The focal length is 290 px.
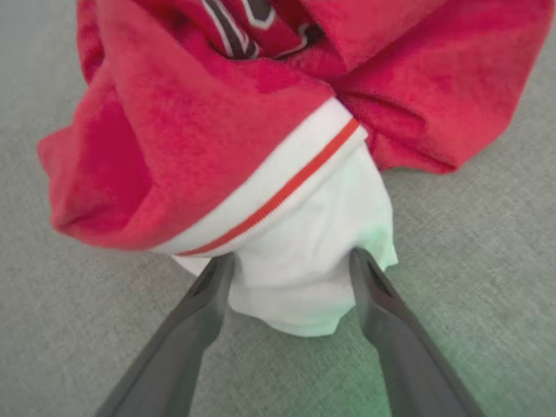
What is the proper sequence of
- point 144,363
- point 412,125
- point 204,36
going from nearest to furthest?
point 144,363 → point 204,36 → point 412,125

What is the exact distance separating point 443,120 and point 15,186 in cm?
21.9

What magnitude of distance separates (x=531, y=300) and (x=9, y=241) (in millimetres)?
243

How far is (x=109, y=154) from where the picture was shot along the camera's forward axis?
0.080 meters

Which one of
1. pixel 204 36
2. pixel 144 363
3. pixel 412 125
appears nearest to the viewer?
pixel 144 363

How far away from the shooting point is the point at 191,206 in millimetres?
73

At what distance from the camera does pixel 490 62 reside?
10.0cm

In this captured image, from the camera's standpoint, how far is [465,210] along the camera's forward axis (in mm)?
118

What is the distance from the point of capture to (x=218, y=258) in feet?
0.318

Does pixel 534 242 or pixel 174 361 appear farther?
pixel 534 242

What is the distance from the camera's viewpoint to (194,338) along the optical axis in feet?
0.235

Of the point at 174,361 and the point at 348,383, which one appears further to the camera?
the point at 348,383

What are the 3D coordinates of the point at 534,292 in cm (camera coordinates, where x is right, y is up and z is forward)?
(9.7, -3.1, 10.1)

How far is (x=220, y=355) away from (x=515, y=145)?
162mm

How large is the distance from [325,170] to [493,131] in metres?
0.083

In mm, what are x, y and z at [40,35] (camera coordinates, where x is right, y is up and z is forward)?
(-179, 131, 222)

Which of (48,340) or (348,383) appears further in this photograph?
(48,340)

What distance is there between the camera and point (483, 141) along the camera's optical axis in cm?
11.7

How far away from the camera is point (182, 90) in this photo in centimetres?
7.3

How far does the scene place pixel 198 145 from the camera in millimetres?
73

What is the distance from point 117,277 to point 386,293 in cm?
11.4

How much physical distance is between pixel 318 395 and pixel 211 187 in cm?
8.1

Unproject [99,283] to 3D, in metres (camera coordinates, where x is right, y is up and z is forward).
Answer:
(-0.081, -0.034, 0.129)
